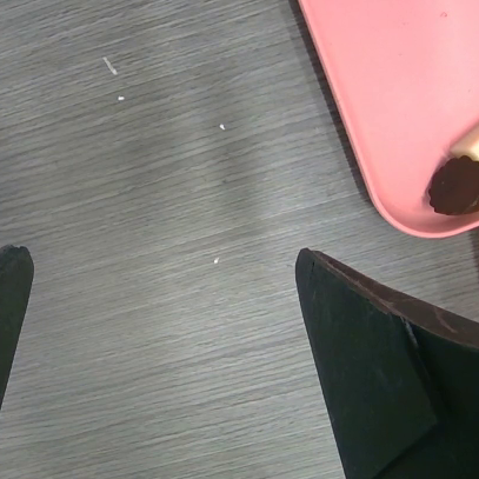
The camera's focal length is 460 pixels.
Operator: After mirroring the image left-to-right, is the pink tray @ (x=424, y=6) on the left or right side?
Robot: left
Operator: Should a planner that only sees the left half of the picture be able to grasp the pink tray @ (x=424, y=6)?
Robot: no
